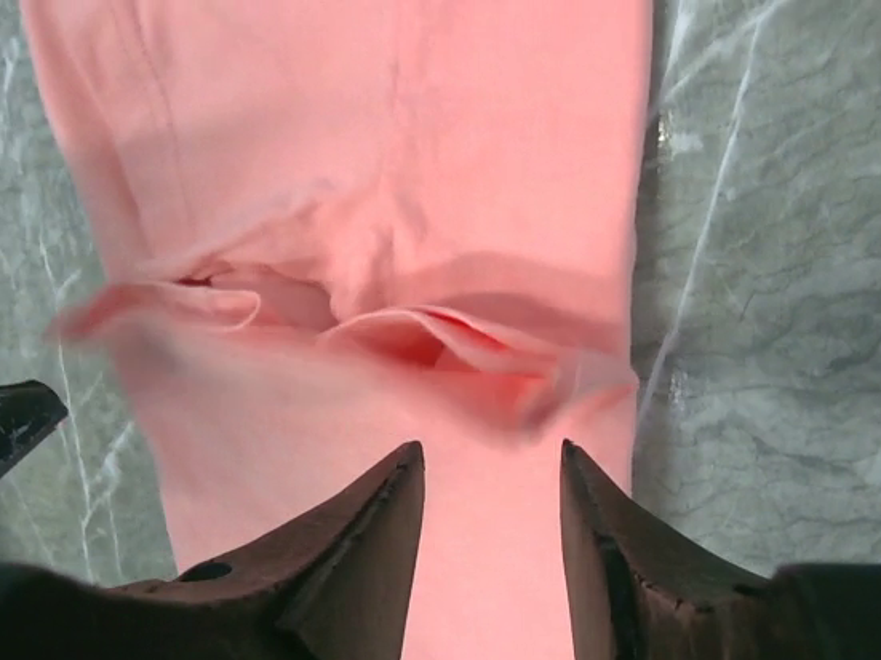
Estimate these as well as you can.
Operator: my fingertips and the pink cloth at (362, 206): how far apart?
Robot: Around 11.1 centimetres, I'd say.
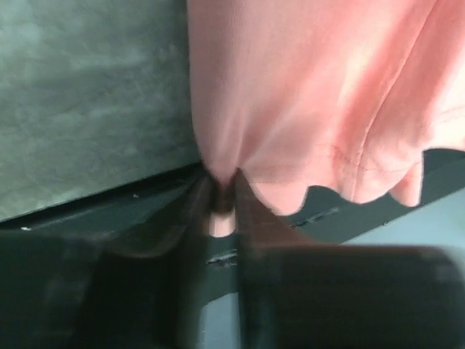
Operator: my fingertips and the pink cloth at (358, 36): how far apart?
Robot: Around 7.7 centimetres, I'd say.
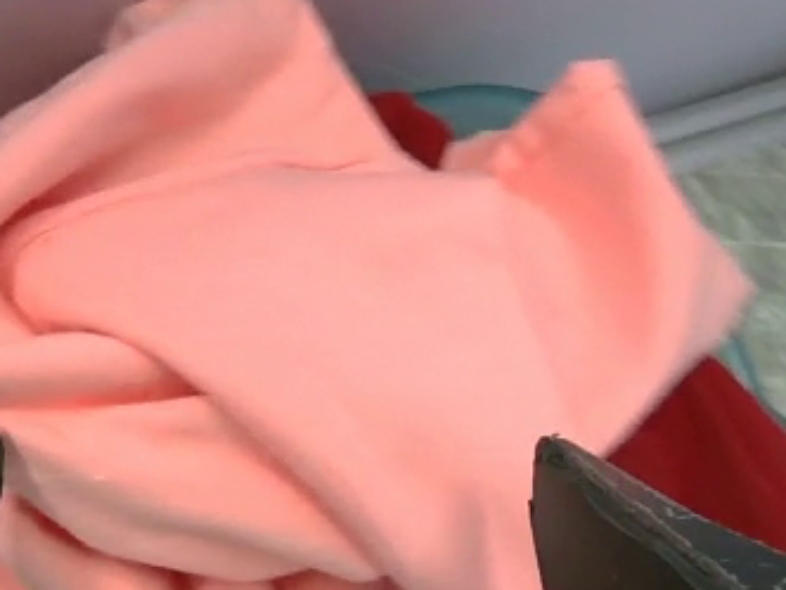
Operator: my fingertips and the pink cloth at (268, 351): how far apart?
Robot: Around 6.0 centimetres, I'd say.
